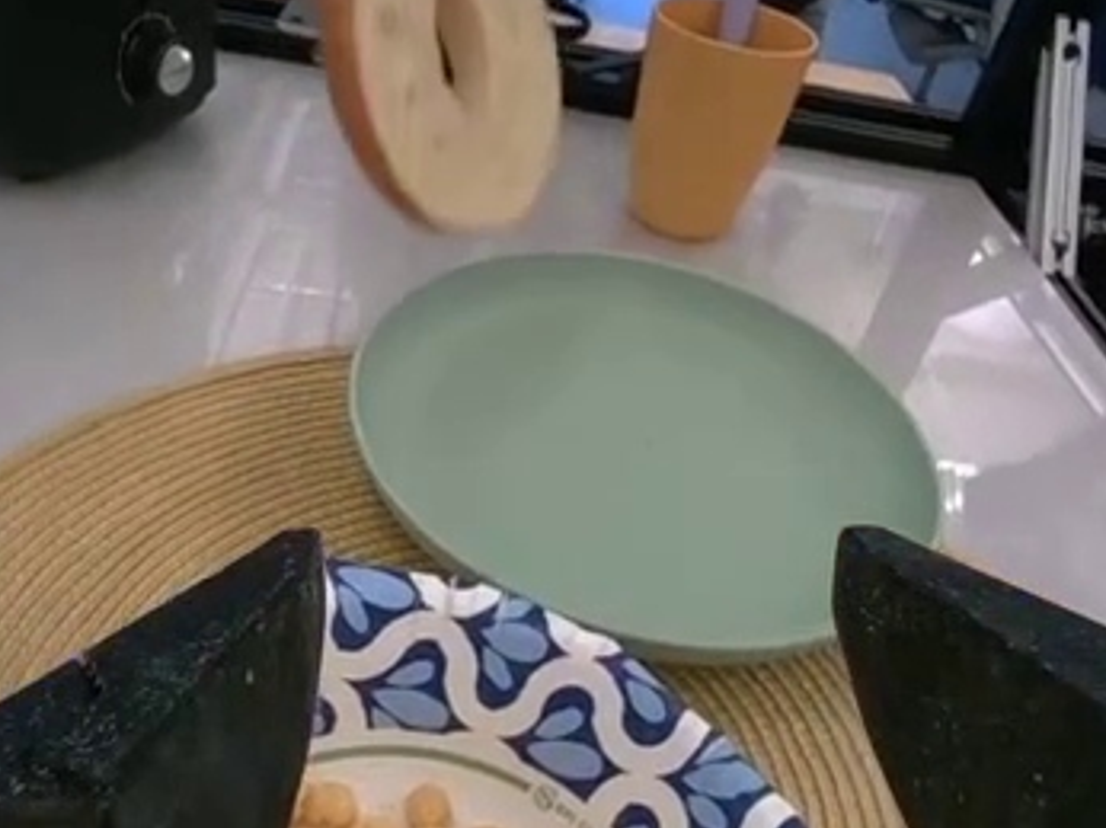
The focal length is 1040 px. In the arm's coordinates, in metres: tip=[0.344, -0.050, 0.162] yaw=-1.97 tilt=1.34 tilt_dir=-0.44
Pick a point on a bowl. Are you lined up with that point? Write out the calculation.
Bowl: pixel (484, 701)
Where the gripper would land if it went straight down: below the image
Offset right in the image ~ 0.011 m
Offset up in the image ~ 0.088 m
Image right, in the arm's axes = (cos(yaw), sin(yaw)) = (cos(-1.97), sin(-1.97)) = (-0.389, -0.921)
Image up, in the arm's axes = (-sin(yaw), cos(yaw)) = (0.921, -0.389)
Move = offset right * image right + offset up * image up = 0.011 * (-0.389, -0.921) + 0.088 * (0.921, -0.389) = (0.077, -0.044) m
Target = tip + move = (0.344, -0.050) + (0.077, -0.044) = (0.421, -0.094) m
Length of the move = sqrt(0.077**2 + (-0.044)**2) = 0.089 m
Lined up (within 0.02 m)? 0.089 >= 0.02, so no
